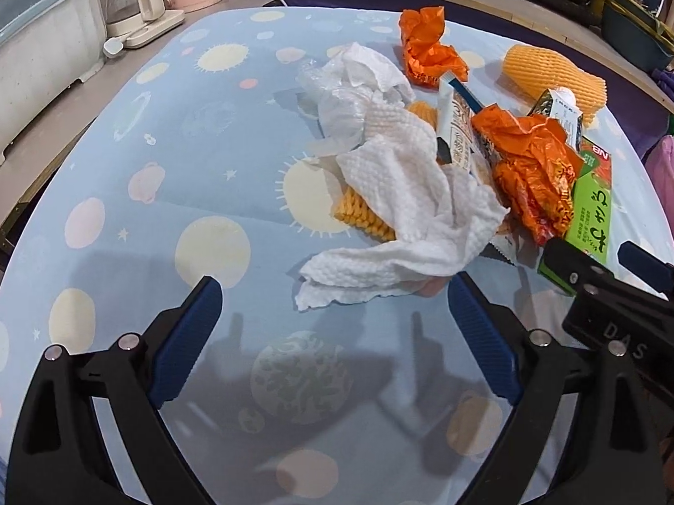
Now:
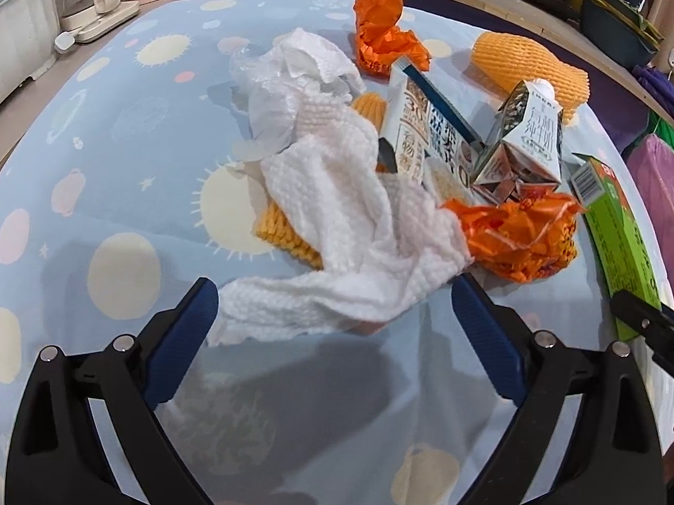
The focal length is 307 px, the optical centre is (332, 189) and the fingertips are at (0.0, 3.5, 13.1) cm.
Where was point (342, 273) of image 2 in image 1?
[412, 241]
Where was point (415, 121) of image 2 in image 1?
[461, 124]
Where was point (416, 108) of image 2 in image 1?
[461, 114]
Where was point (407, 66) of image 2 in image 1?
[452, 79]
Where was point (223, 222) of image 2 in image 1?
[304, 206]
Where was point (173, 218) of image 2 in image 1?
[258, 204]
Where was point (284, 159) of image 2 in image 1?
[359, 154]
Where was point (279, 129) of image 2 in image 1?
[350, 130]
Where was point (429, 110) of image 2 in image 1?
[471, 116]
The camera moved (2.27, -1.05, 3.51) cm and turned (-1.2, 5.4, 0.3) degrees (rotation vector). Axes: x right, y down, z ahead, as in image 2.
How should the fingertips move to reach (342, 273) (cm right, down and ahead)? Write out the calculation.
Match in image 1: (412, 241)
Lens distortion: small
Corrected for the turn = (412, 241) rotated by (1.2, -5.4, -0.3) degrees = (382, 233)
Shift in x = 382 - 342 = 40 px
Pixels from centre = 382 - 332 = 50 px
Depth = (focal length * move right - pixels from centre * move ahead) / shift = (307 * 2.27 - 50 * 3.51) / 40 = (696.89 - 175.5) / 40 = 521.39 / 40 = 13.0 cm
Right of the camera = (x - centre x) * depth / focal length = (342 - 332) * 13.0 / 307 = 0.4 cm
Down from the camera = (y - centre y) * depth / focal length = (273 - 189) * 13.0 / 307 = 3.6 cm
Offset = (right, down, depth) - fingertips = (0.4, 3.6, 13.0) - (0.0, 3.5, 13.1) = (0.4, 0.1, -0.1) cm
Between the fingers? yes
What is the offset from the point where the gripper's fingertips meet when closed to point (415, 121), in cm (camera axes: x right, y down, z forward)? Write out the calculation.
Match in image 1: (461, 124)
Lens distortion: too large to triangulate
Depth: about 15.0 cm
Right of the camera: about 4.2 cm
Down from the camera: about -3.5 cm
Offset = (right, down, depth) - fingertips = (4.2, -3.5, 15.0) - (0.0, 3.5, 13.1) = (4.2, -7.0, 1.9) cm
Between the fingers? no
